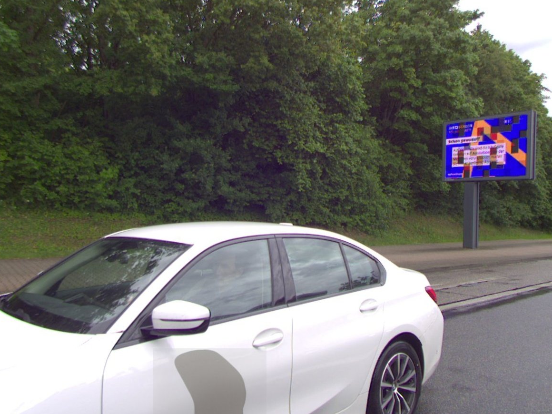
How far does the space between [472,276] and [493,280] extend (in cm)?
89

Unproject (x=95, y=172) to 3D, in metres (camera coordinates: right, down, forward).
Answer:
(-6.45, -1.19, 16.58)

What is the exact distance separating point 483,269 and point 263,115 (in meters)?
9.40

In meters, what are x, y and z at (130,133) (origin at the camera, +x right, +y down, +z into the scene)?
(-5.21, -2.52, 16.66)

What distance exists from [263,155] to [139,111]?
4988mm

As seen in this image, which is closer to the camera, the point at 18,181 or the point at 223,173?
the point at 18,181

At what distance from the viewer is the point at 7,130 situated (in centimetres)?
1485

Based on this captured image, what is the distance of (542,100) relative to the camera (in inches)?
1314

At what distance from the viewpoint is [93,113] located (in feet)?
58.6

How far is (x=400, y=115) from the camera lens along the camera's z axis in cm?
2849

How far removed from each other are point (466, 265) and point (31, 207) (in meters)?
14.1

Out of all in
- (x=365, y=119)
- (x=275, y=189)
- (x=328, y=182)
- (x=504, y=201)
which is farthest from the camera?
(x=504, y=201)

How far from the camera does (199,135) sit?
17503mm

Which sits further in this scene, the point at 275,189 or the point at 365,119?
the point at 365,119

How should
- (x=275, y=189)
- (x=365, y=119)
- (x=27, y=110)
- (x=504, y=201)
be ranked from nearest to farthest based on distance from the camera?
(x=27, y=110) < (x=275, y=189) < (x=365, y=119) < (x=504, y=201)

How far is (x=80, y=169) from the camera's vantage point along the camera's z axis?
50.7ft

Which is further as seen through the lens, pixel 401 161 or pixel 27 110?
pixel 401 161

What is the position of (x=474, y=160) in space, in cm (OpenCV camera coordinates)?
(894, -201, 2183)

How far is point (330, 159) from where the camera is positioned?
65.4 feet

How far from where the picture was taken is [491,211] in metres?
34.1

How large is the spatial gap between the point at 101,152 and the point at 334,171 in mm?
10640

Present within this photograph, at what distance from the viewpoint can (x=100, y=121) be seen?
17822 mm

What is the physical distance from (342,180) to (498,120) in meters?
7.11
